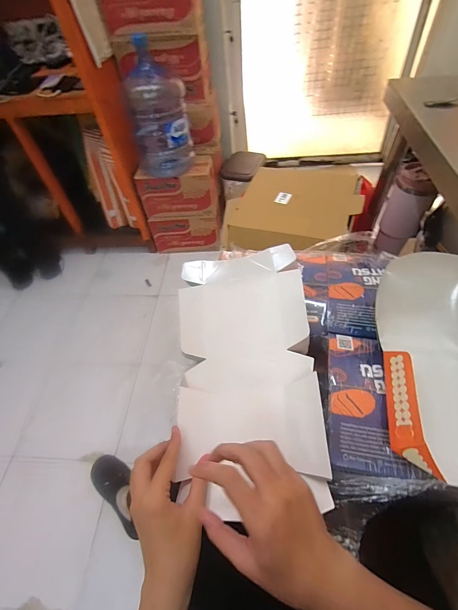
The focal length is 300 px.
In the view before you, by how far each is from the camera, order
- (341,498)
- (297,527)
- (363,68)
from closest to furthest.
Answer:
(297,527) → (341,498) → (363,68)

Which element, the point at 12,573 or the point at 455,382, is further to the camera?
the point at 12,573

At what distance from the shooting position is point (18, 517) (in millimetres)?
1063

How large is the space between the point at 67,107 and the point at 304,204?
1207 mm

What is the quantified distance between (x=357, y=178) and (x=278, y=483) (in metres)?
0.737

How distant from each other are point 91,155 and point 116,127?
0.843ft

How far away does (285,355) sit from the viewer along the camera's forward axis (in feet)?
1.261

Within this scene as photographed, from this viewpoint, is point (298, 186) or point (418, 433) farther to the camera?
point (298, 186)

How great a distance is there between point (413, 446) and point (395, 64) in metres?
2.577

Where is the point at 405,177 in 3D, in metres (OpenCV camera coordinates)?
(0.391, -0.281, 0.674)

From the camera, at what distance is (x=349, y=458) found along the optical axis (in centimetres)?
31.9

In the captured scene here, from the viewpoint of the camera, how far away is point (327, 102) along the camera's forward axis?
2224mm

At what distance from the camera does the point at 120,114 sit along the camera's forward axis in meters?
1.379

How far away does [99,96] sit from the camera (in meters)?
1.254

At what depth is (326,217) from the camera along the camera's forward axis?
685 mm

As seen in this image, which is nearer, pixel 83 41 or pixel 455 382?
pixel 455 382

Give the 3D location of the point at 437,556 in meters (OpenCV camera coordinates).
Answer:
(0.293, 0.354, 0.426)

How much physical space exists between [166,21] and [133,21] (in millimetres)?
131

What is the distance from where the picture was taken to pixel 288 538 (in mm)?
232

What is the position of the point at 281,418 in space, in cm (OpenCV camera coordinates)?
(6.0, 13.0, 34.8)

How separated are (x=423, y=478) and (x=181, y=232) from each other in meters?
1.641

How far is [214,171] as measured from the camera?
1.658 m

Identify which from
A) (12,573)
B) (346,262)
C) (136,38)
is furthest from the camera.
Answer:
(136,38)
